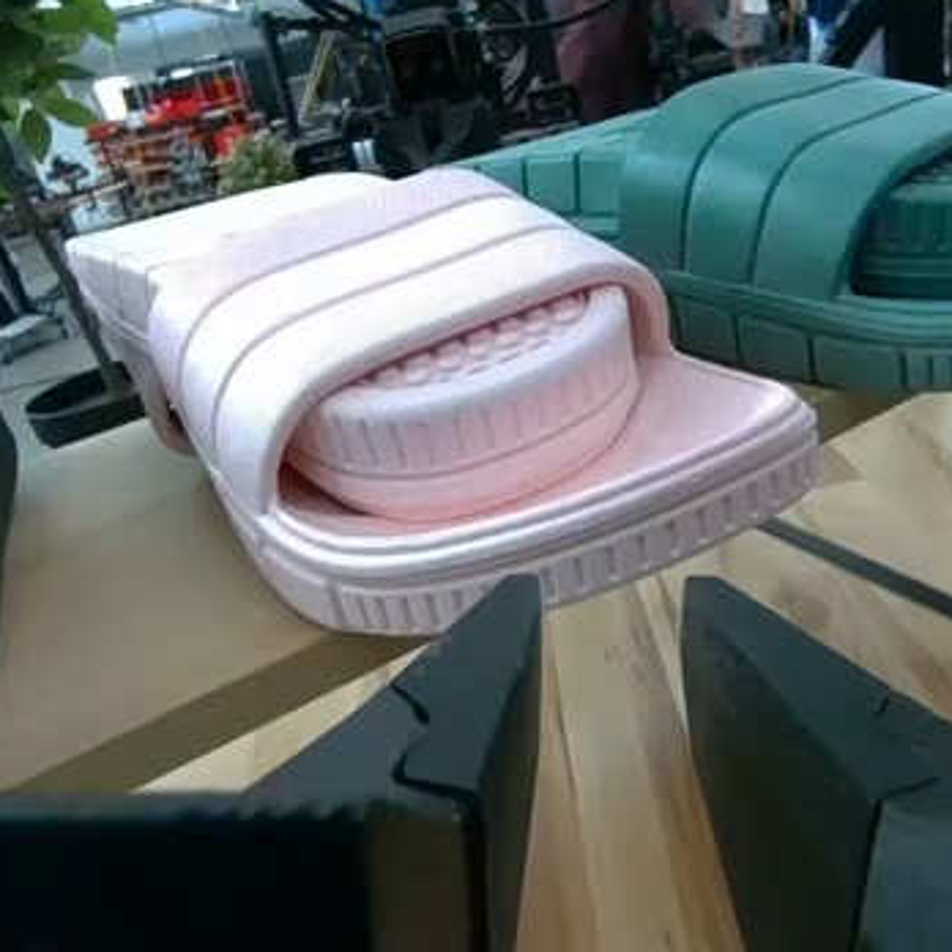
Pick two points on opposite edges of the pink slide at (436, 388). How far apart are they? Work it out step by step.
Actual span ≈ 9.2 cm
Opposite edges: (223, 503), (647, 275)
Span in the image = sqrt((647 - 223)^2 + (503 - 275)^2) = 481 px
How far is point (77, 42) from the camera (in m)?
0.532
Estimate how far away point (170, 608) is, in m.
0.193
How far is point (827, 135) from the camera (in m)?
0.223
